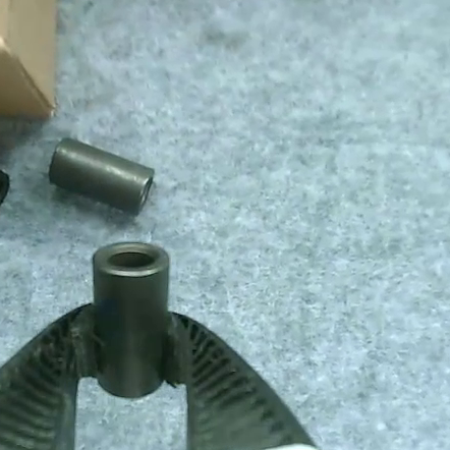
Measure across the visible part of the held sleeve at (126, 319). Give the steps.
True size ≈ 1.8 cm
Endpoints: (94, 319), (168, 319)
Size in pixels = 168 - 94 = 74 px
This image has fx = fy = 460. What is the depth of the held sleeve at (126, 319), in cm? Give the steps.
Distance from the camera = focal length × true size / size in pixels = 460 × 1.8 / 74 = 11.2 cm
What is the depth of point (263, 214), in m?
0.174
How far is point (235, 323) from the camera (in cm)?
17.0
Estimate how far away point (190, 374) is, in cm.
10.0
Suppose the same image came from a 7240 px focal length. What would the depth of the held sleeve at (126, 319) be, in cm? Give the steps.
Distance from the camera = focal length × true size / size in pixels = 7240 × 1.8 / 74 = 176.1 cm
